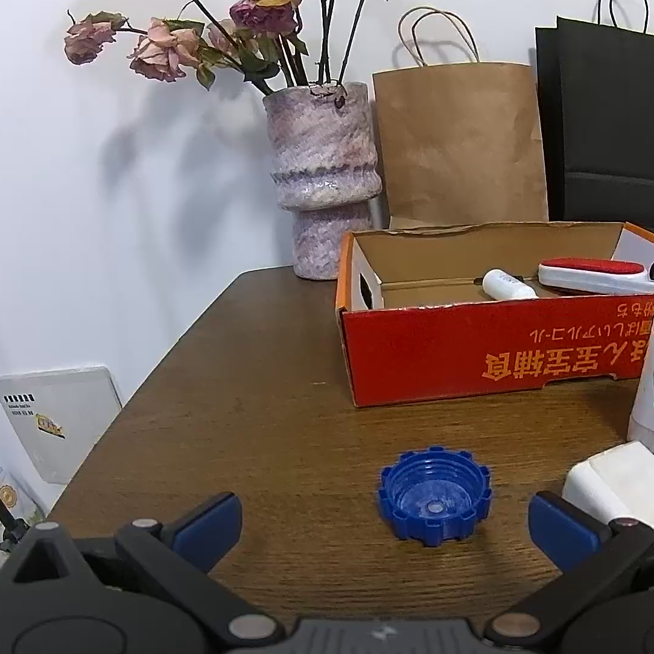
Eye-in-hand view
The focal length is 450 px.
Prompt: does moving the red cardboard box at (423,334) to the white bottle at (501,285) mean bringing it closer to the camera or farther from the camera?
Response: farther

Prompt: In image coordinates, must the blue ridged bottle cap at (434,498) move up or down to reach the white bottle?
Response: up

Prompt: Is the blue ridged bottle cap at (434,498) too wide for the robot's fingers, which open to 4.3 inches? Answer yes or no.
Response: no

Prompt: Starting from the blue ridged bottle cap at (434,498), which way in the image do you go to reach the red cardboard box at (423,334): up or down?
Response: up

Prompt: Vertical direction only, in the image: which way is the white bottle from the brown bag at (460,136), up or down?
Response: down

Prompt: Is the white bottle closer to the camera or farther from it than the blue ridged bottle cap at (434,498)?
Response: farther

Prompt: Taking the blue ridged bottle cap at (434,498) as the reference, is the brown bag at (460,136) closer or farther from the camera's point of view?
Response: farther

